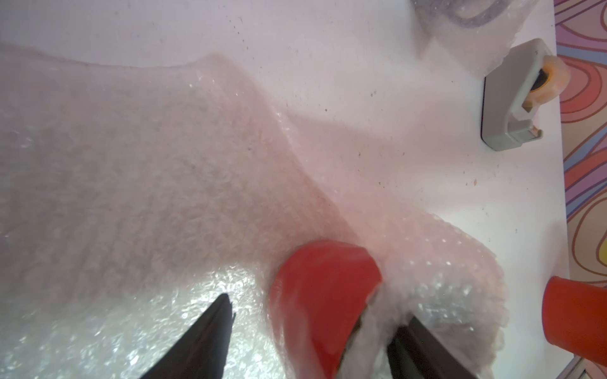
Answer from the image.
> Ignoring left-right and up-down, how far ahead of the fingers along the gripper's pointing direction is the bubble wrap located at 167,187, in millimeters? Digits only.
45
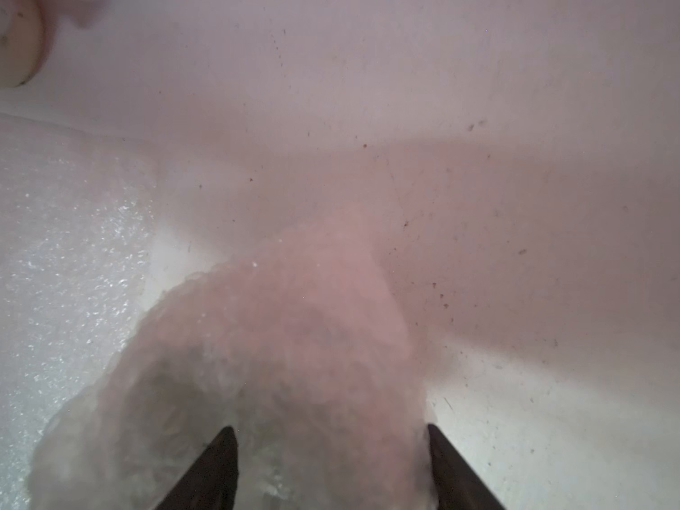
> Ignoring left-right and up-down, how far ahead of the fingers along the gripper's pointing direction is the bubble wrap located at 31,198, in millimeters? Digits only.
163
